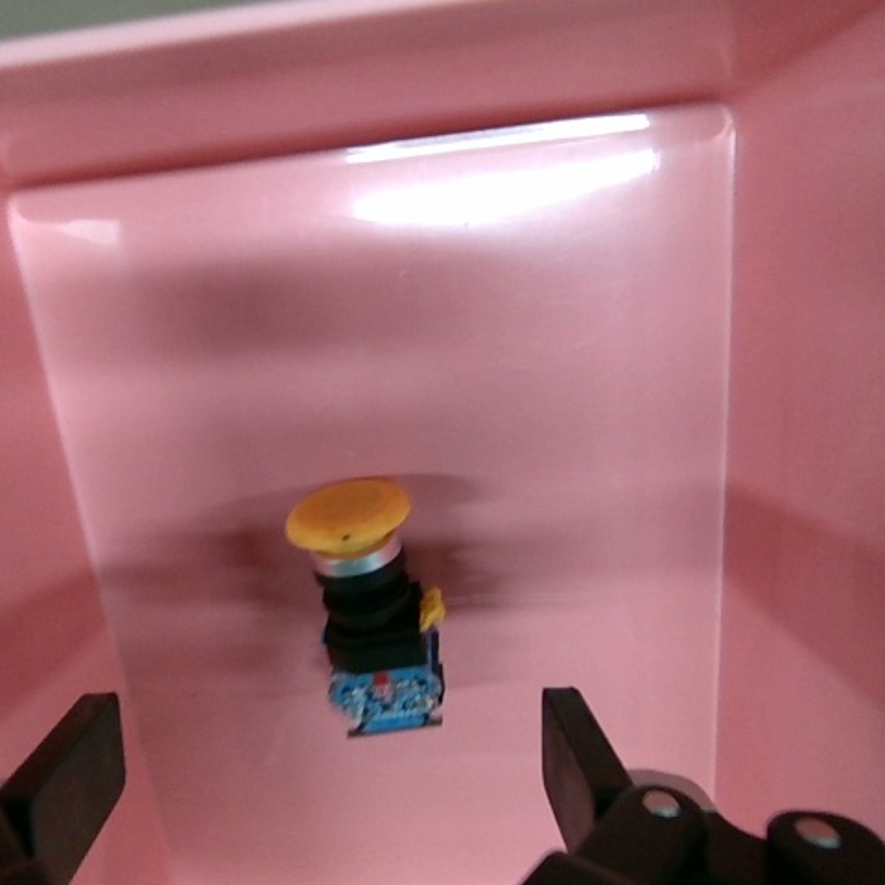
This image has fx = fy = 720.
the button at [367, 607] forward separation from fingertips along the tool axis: 6.5 cm
